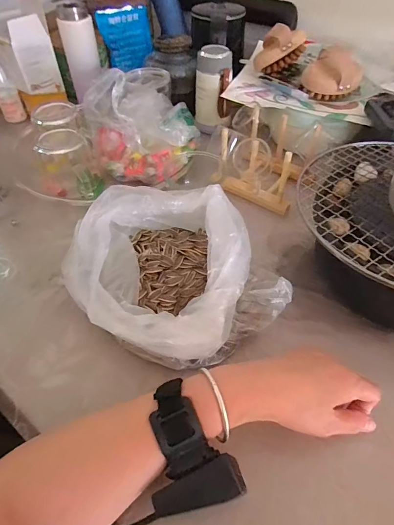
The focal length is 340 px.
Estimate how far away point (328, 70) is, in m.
0.540
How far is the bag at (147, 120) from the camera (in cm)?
55.3
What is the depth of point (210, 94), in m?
0.623
